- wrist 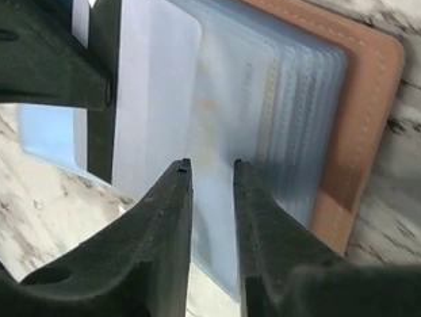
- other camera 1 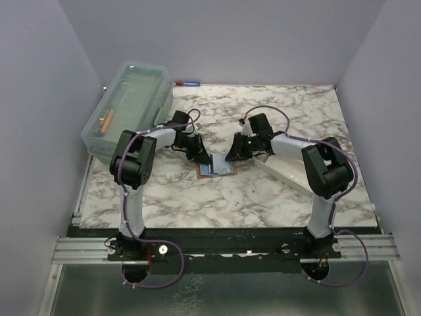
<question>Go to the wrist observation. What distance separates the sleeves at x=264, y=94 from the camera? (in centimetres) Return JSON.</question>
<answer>{"value_cm": 13.6}</answer>
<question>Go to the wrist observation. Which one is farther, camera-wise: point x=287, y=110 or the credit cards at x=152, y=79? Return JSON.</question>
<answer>{"value": "credit cards at x=152, y=79"}</answer>
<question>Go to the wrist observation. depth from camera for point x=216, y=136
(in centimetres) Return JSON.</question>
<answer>{"value_cm": 15.6}</answer>
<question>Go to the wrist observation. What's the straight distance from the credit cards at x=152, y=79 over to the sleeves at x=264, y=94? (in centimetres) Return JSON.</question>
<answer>{"value_cm": 4.9}</answer>
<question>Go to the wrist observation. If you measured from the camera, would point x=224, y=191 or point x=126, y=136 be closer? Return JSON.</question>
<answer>{"value": "point x=224, y=191"}</answer>
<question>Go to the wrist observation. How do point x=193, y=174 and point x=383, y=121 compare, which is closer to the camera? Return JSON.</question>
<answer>{"value": "point x=383, y=121"}</answer>
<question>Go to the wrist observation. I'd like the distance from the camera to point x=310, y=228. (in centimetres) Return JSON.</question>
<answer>{"value_cm": 15.8}</answer>
